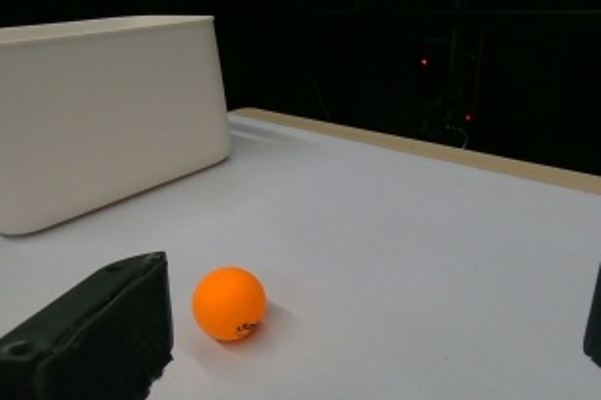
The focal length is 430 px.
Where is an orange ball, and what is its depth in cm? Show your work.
Location: (231, 297)
Edges: (199, 283), (259, 323)
Apparent span = sqrt((259 - 199)^2 + (323 - 283)^2) = 72 px
Actual span ≈ 3.9 cm
Distance = focal length * actual span / apparent span = 430 * 3.9 / 72 = 23.3 cm
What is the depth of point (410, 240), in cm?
31.0
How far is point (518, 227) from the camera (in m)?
0.313
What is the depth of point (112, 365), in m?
0.062
